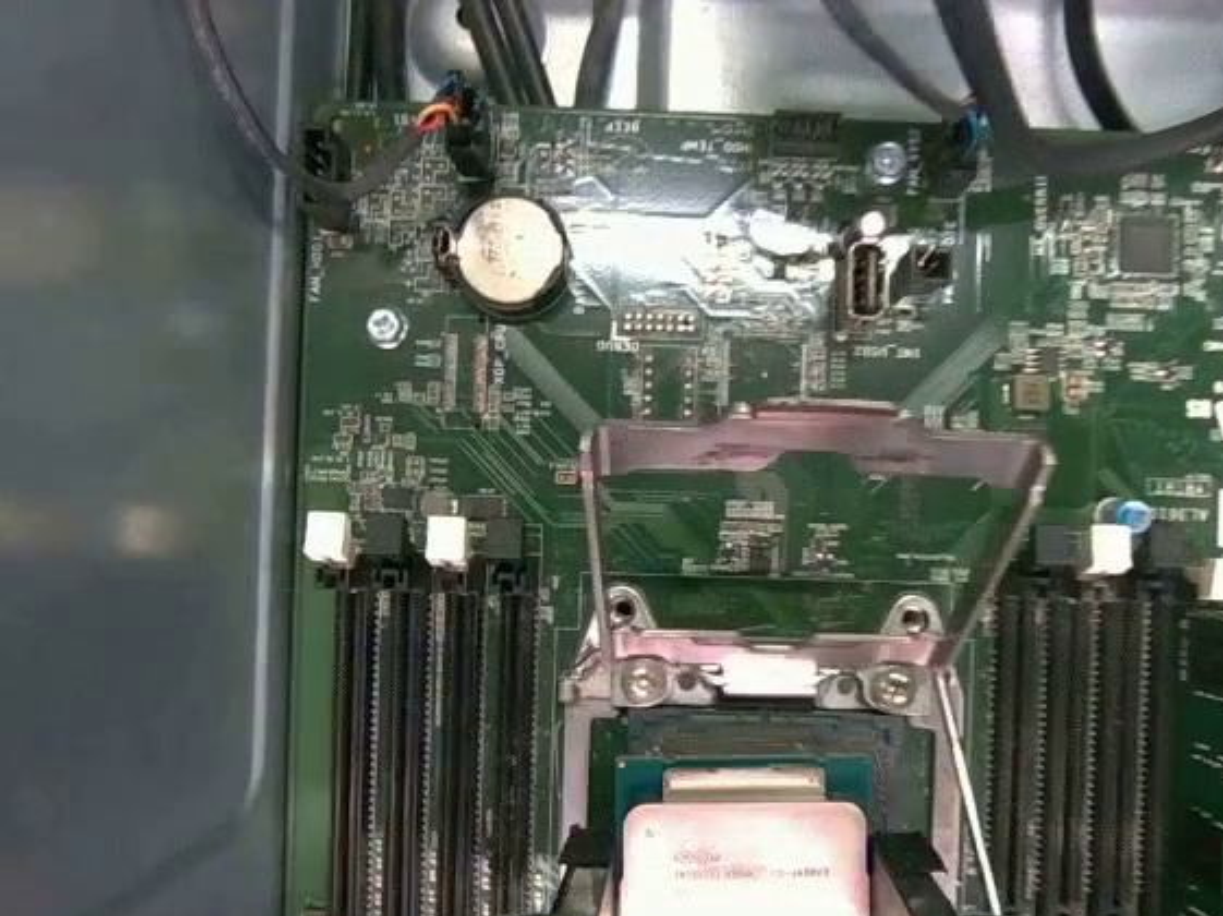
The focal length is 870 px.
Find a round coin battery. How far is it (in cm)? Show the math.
Location: (506, 249)
Edge pixels: (434, 258), (570, 258)
Size in pixels = 570 - 434 = 136 px
Physical size ≈ 2.5 cm
Distance = focal length * physical size / size in pixels = 870 * 2.5 / 136 = 16.0 cm
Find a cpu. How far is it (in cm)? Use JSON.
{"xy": [742, 904], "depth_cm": 14.3}
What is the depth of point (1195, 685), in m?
0.16
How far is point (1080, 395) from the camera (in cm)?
16.8
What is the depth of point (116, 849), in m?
0.12
